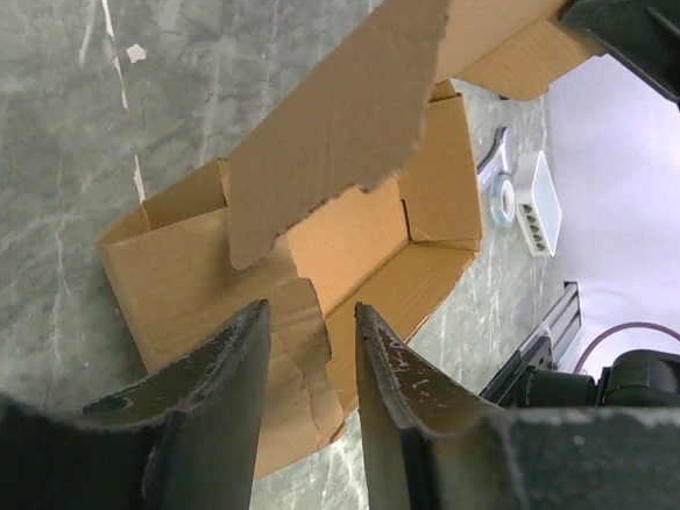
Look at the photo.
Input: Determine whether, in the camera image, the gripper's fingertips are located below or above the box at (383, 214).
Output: Below
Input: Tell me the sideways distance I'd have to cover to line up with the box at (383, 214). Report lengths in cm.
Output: Right 3.6 cm
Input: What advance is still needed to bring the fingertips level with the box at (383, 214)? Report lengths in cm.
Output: 13.3 cm
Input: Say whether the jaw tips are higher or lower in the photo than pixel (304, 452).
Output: Higher
